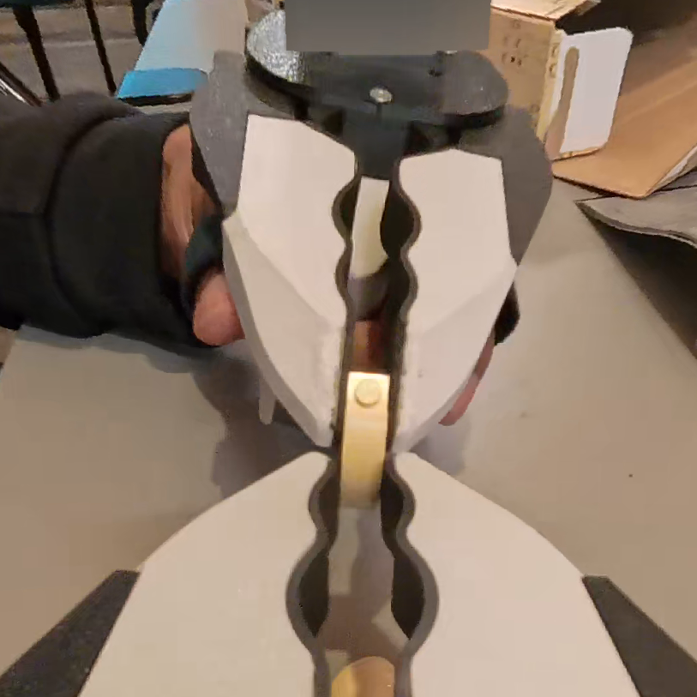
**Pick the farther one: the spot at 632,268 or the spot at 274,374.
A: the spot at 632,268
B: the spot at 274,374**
A

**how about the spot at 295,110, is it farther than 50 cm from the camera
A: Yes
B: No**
B

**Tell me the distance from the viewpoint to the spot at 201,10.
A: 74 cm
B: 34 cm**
A

